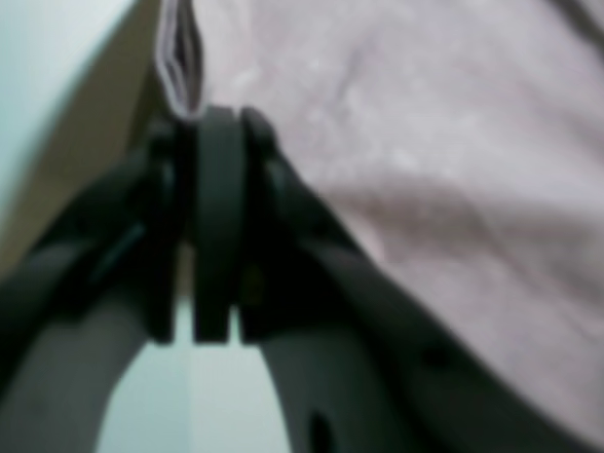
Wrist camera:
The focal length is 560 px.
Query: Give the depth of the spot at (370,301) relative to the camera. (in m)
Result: 0.07 m
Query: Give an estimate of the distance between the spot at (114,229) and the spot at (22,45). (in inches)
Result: 3 in
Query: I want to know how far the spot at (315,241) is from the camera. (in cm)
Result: 8 cm
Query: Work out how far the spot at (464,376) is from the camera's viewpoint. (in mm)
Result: 67 mm
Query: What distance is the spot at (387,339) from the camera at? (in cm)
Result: 7 cm
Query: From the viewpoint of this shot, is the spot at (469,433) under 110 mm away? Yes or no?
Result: yes
